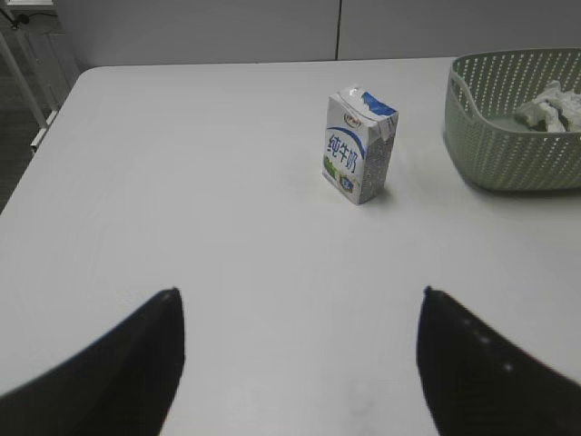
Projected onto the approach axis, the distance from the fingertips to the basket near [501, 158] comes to 337 millimetres.
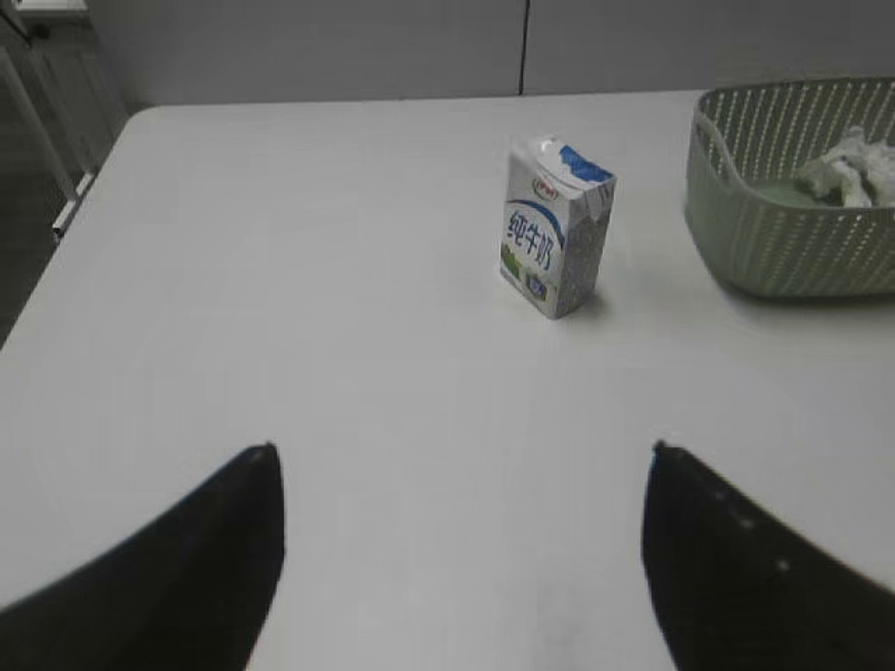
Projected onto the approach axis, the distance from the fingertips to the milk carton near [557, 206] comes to 332 millimetres.
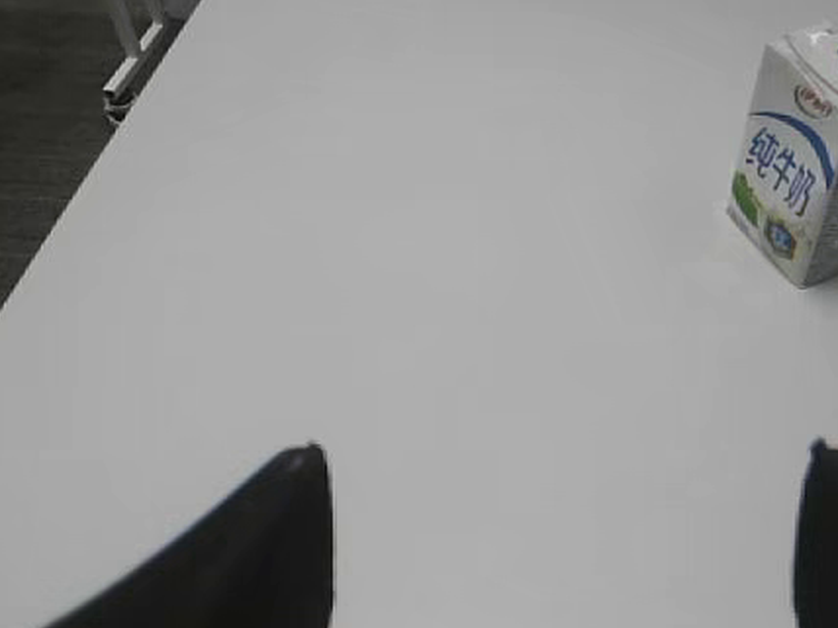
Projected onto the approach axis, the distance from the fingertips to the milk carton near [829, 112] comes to 318 millimetres.
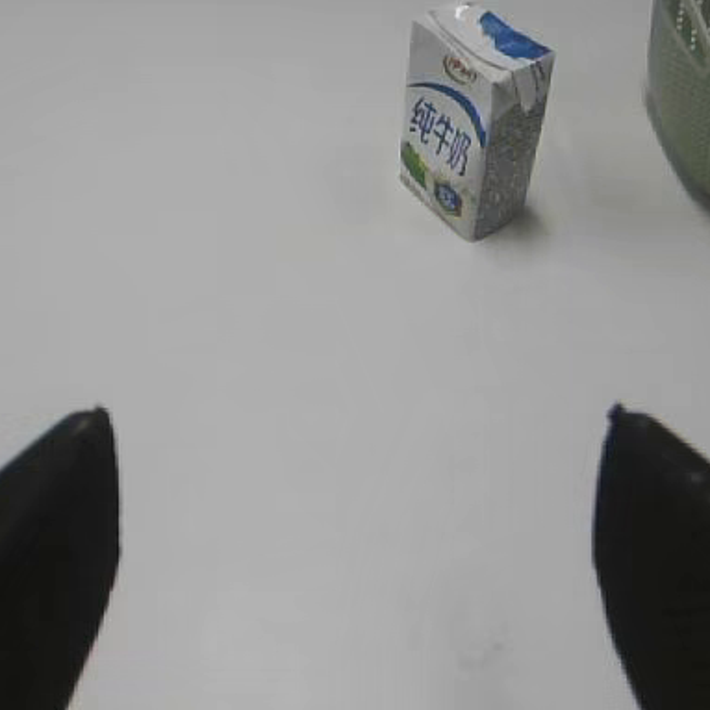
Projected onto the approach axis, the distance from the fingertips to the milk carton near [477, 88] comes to 330 millimetres.
